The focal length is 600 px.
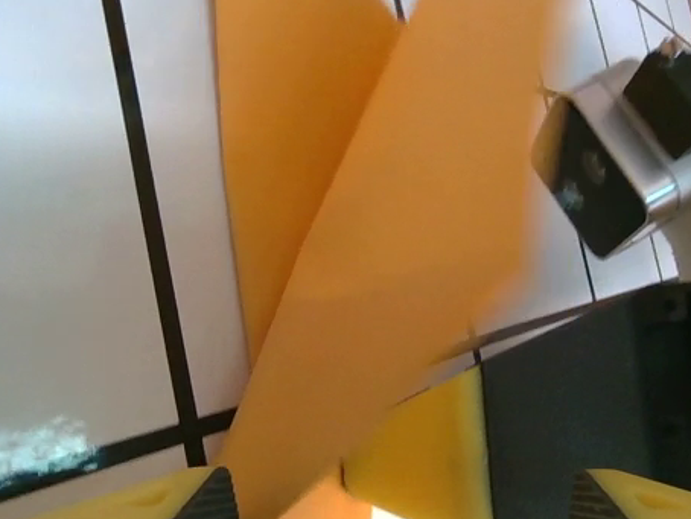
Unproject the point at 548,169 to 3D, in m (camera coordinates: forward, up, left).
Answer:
(0.174, 0.026, -0.060)

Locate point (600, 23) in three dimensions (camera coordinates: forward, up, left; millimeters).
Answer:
(352, 142, -153)

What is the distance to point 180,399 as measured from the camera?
11.6 cm

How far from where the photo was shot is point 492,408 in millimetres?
115

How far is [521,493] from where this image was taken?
0.357ft

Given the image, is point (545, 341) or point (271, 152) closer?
point (545, 341)

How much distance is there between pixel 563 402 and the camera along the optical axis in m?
0.111

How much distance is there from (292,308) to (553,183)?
3.52 inches

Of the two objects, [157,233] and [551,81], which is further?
[551,81]

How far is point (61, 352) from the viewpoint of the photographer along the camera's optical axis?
104 mm

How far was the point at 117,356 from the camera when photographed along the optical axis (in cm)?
11.0

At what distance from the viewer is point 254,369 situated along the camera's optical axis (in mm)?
129

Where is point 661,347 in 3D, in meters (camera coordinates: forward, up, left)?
(0.119, -0.018, -0.065)

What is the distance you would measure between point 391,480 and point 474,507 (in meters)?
0.020

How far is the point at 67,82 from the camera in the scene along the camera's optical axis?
4.58 inches

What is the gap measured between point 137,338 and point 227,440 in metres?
0.027

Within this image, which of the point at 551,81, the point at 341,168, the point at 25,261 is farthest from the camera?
the point at 551,81

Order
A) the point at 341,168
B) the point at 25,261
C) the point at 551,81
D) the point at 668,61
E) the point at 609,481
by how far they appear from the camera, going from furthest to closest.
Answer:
the point at 551,81
the point at 341,168
the point at 668,61
the point at 25,261
the point at 609,481

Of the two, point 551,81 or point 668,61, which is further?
point 551,81

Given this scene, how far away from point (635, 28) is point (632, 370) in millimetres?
378

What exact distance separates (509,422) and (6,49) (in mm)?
113

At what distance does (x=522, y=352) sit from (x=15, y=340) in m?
0.089

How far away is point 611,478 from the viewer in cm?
8.2
